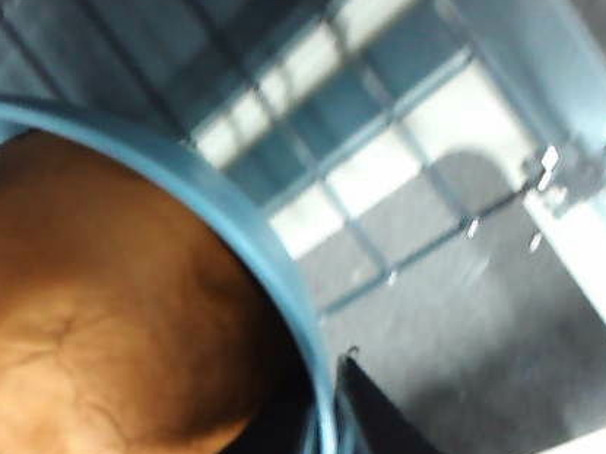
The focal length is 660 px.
I'd like to know which is nearer the camera: the potato located at (95, 317) or the spot at pixel (560, 82).
potato located at (95, 317)
Find the distance between the spot at pixel (378, 409) and the camera. Use cm. Digits only.
10.6
camera to the spot at pixel (114, 288) distance pls
Use cm. Digits only.
11.0
Where along the depth axis is the spot at pixel (102, 168), counting from the camera? Use cm. Digits only.
11.5
Now find how far the spot at pixel (492, 219) is from the potato located at (95, 317). Use cm. Digits only.
14.6
